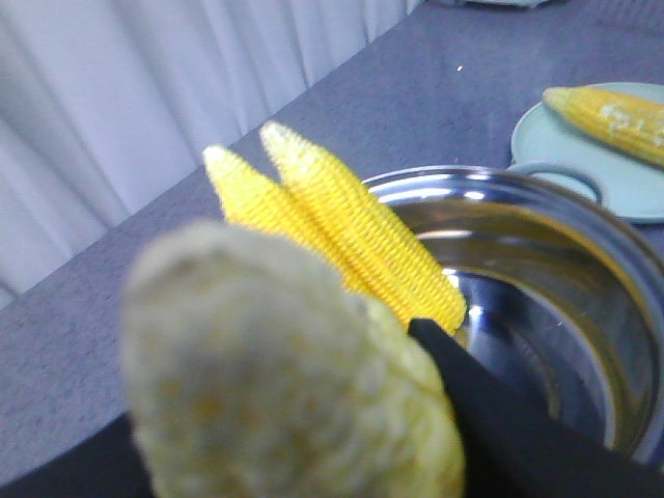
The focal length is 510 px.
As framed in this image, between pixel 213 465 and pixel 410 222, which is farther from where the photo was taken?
pixel 410 222

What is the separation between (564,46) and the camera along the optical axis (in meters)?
0.67

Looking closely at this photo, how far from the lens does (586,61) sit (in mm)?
639

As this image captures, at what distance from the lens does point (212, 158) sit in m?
0.30

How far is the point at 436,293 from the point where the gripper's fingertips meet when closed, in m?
0.23

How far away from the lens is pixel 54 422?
0.45 metres

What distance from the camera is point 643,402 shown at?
0.26m

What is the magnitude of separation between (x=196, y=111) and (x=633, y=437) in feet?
1.80

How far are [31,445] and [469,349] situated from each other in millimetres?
367

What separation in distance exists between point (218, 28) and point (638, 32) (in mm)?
526

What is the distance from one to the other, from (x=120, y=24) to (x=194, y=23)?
9.2 centimetres

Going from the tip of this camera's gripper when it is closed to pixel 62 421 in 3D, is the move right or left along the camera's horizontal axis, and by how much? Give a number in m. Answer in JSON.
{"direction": "left", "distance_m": 0.220}

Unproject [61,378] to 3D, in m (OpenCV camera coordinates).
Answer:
(-0.237, 0.138, 0.477)

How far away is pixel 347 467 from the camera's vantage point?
7.0 cm

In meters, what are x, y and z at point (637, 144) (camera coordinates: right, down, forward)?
(0.293, -0.076, 0.479)

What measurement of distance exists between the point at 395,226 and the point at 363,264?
0.03 metres

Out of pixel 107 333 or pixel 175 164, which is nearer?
pixel 107 333

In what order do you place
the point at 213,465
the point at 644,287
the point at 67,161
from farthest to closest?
the point at 67,161 → the point at 644,287 → the point at 213,465

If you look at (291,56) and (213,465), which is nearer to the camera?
(213,465)

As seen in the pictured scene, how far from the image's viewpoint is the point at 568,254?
322mm

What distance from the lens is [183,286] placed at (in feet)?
0.20

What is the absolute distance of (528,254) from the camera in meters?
0.35

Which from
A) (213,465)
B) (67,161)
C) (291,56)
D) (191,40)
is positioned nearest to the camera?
(213,465)

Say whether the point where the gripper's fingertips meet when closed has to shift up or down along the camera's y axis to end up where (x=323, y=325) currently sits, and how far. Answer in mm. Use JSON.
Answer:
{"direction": "up", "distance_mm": 17}

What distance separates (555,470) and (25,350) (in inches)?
21.92

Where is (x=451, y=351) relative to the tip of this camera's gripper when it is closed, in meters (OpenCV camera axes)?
(0.025, -0.006, -0.020)

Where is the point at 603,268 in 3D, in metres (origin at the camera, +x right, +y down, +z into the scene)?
(0.163, 0.023, 0.299)
